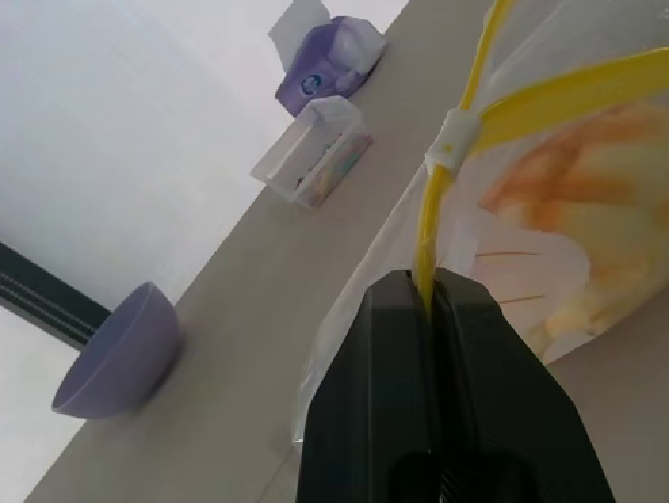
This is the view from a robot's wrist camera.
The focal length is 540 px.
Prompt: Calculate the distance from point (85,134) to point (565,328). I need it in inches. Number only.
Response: 31.1

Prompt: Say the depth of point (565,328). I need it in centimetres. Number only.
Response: 18.7

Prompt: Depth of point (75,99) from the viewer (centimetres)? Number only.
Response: 78.8

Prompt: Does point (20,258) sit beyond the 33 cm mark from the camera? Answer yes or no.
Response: Yes

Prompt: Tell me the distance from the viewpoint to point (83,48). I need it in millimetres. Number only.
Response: 777

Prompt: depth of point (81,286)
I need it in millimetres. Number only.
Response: 853

